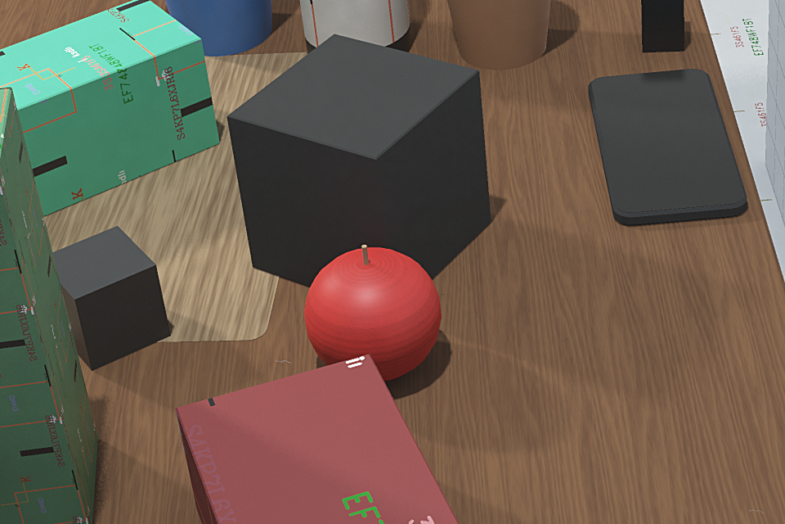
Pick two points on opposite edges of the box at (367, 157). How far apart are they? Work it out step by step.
True size: about 13.3 cm
Edge pixels: (235, 168), (485, 148)
Size in pixels = sqrt((485 - 235)^2 + (168 - 148)^2) = 251 px
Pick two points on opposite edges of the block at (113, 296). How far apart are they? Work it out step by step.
True size: about 6.4 cm
Edge pixels: (98, 234), (128, 354)
Size in pixels = sqrt((128 - 98)^2 + (354 - 234)^2) = 124 px
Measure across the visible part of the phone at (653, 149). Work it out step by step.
True size: about 7.4 cm
Edge pixels: (601, 160), (727, 134)
Size in pixels = sqrt((727 - 601)^2 + (160 - 134)^2) = 129 px
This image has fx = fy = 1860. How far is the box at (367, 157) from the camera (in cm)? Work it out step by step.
Depth = focal length * true size / size in pixels = 1860 * 13.3 / 251 = 98.6 cm
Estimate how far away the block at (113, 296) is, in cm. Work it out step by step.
Depth = focal length * true size / size in pixels = 1860 * 6.4 / 124 = 96.0 cm
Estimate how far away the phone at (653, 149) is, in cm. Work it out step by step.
Depth = focal length * true size / size in pixels = 1860 * 7.4 / 129 = 106.7 cm
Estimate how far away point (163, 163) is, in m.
1.098
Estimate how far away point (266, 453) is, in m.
0.788
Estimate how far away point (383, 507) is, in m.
0.755
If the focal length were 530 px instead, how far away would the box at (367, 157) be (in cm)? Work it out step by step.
Depth = focal length * true size / size in pixels = 530 * 13.3 / 251 = 28.1 cm
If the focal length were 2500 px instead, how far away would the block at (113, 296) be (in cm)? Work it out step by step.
Depth = focal length * true size / size in pixels = 2500 * 6.4 / 124 = 129.0 cm
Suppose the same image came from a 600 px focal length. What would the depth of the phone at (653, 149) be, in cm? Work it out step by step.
Depth = focal length * true size / size in pixels = 600 * 7.4 / 129 = 34.4 cm
